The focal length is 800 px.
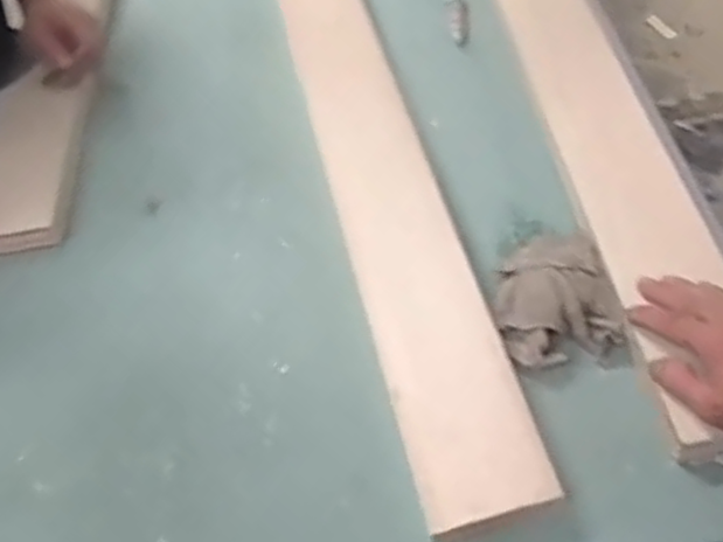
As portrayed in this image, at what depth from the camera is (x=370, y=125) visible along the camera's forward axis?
0.898m

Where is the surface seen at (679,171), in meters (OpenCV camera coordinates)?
(0.338, -0.107, 0.832)

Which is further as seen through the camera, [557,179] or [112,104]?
[112,104]

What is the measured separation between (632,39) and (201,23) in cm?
165.4

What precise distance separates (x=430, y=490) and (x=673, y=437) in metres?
0.208

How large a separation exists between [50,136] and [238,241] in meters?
0.285

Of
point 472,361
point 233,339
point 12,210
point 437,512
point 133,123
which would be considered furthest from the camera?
point 133,123

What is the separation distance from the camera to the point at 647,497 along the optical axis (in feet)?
2.197

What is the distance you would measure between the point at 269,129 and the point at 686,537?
636 millimetres

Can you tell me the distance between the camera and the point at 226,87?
3.425 ft

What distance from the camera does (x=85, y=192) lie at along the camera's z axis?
940 mm

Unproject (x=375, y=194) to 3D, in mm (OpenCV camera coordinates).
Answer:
(15, -82, 847)

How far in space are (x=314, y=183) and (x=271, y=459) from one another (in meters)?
0.324

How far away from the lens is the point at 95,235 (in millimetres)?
900

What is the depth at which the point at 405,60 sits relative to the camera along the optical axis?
1039 millimetres

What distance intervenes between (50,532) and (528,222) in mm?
540

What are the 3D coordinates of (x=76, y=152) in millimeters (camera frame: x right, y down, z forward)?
(-340, -143, 963)

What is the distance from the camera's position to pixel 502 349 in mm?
724

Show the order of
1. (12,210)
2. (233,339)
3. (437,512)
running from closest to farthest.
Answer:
(437,512), (233,339), (12,210)

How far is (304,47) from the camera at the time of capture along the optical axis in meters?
0.971

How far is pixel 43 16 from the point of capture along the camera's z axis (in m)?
1.025

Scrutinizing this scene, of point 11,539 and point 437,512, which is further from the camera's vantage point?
point 11,539

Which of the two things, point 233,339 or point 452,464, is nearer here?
point 452,464
